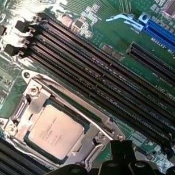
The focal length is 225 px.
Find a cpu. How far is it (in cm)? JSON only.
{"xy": [54, 132], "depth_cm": 18.8}
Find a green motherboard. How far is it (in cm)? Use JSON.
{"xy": [109, 7], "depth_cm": 16.0}
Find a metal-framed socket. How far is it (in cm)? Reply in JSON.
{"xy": [23, 111], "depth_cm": 19.1}
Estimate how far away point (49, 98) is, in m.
0.183
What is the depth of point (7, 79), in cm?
19.0
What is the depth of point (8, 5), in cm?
17.1
